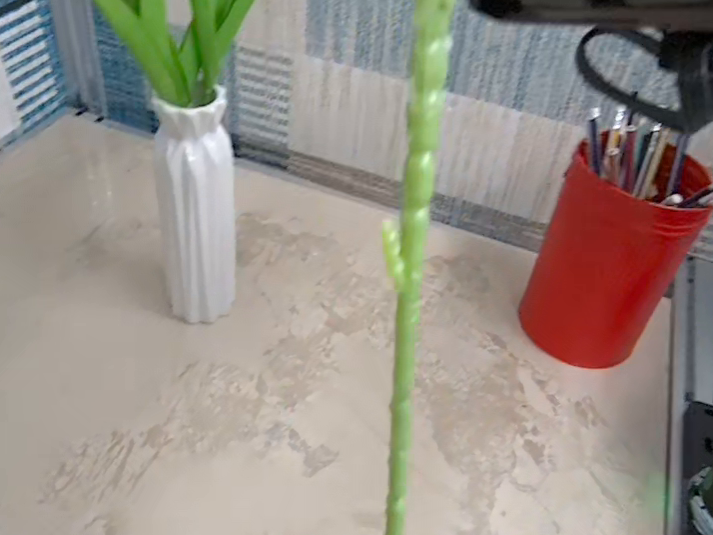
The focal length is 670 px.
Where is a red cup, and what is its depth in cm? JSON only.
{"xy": [614, 250], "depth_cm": 50.8}
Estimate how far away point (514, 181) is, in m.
0.722
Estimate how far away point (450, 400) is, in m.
0.550
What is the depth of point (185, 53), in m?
0.463
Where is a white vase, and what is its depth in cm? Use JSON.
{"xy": [189, 142], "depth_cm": 47.4}
